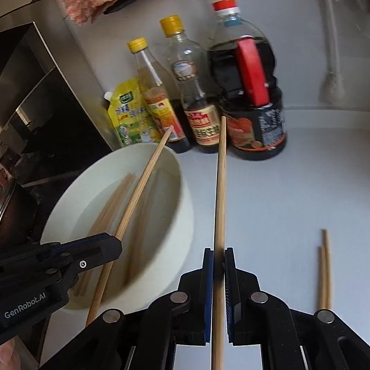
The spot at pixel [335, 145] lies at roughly 12 inches from the camera.
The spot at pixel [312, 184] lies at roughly 11 inches from the camera.
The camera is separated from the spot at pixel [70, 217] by 15 inches.
